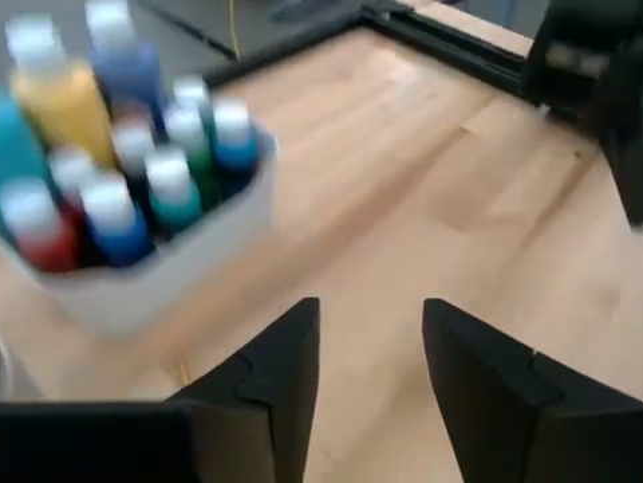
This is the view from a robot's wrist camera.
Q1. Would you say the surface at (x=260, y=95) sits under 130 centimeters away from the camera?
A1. Yes

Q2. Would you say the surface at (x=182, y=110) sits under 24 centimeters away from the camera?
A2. No

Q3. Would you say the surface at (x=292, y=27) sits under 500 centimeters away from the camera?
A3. Yes

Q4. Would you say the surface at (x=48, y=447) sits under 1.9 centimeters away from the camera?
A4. No

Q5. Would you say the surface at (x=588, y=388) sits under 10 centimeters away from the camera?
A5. Yes

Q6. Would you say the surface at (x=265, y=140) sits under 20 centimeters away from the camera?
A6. No

